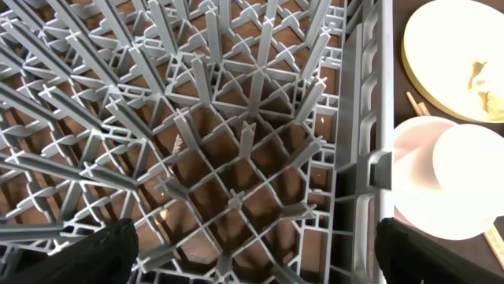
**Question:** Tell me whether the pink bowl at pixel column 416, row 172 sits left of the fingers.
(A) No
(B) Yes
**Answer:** (A)

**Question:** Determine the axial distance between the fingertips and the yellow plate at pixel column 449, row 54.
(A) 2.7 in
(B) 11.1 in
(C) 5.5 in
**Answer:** (B)

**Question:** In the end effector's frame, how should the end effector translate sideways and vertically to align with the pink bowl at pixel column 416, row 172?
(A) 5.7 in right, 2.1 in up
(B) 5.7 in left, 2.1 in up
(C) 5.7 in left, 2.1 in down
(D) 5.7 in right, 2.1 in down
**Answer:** (D)

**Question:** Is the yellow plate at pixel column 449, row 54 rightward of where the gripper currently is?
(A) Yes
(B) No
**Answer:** (A)

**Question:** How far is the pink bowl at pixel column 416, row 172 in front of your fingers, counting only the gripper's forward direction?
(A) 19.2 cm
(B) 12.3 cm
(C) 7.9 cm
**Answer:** (B)

